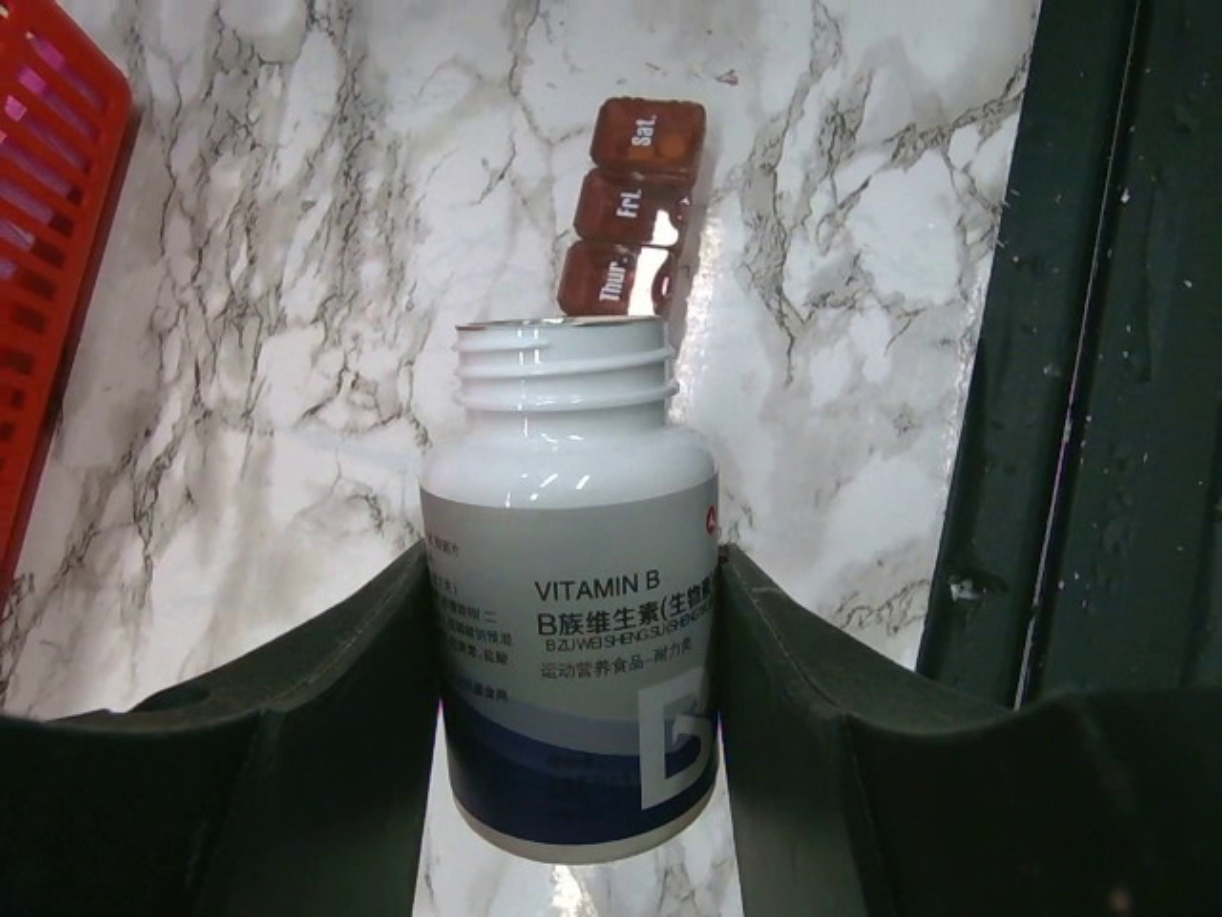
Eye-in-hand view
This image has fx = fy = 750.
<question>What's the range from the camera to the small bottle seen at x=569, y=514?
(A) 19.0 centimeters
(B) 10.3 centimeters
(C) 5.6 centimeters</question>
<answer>(B) 10.3 centimeters</answer>
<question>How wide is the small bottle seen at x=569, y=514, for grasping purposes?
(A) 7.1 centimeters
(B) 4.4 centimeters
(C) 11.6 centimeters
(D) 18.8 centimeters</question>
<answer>(B) 4.4 centimeters</answer>
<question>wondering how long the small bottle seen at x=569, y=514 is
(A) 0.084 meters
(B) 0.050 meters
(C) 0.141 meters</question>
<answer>(A) 0.084 meters</answer>
